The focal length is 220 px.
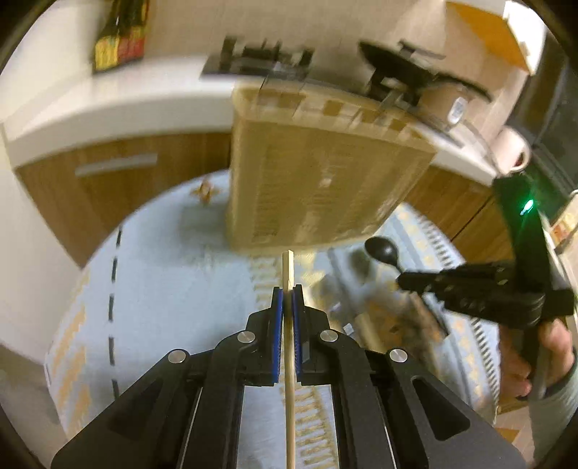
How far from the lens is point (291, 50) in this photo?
16.39 inches

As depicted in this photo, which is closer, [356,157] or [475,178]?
[356,157]

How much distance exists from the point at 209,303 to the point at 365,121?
0.23 metres

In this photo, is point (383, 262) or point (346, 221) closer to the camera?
point (346, 221)

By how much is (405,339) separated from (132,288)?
0.936 ft

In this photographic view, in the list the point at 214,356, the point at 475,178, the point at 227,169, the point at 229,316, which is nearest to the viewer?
the point at 214,356

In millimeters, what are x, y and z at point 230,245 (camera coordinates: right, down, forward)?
(-60, 6, 224)

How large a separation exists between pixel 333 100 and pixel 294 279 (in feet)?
0.58

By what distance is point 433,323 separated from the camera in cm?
22.0

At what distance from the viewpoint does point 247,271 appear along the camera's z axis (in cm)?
21.2

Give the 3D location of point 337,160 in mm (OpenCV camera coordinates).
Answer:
(34, -55, 147)

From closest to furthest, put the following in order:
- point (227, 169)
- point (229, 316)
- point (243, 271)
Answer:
point (229, 316) < point (243, 271) < point (227, 169)

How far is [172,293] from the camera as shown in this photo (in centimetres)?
17.9

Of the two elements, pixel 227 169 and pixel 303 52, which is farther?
pixel 303 52

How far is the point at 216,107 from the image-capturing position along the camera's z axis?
0.22 metres

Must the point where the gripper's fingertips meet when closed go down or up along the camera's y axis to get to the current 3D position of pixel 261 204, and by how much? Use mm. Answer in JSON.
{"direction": "up", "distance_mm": 62}

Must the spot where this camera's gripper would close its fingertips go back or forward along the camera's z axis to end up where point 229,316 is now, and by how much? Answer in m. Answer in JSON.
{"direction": "forward", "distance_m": 0.051}

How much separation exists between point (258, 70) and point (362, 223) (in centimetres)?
34.4

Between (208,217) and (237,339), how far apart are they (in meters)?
0.19

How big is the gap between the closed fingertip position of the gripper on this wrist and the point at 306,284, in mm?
90

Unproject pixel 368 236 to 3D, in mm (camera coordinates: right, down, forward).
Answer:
(100, -4, 268)

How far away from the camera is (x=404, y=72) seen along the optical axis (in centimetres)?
43.5

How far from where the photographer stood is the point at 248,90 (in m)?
0.14

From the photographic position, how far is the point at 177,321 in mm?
166

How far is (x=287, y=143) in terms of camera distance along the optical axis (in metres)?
0.13

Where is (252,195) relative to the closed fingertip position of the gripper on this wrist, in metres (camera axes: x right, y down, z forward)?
(-0.027, -0.067, 0.031)

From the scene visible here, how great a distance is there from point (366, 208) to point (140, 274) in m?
0.23
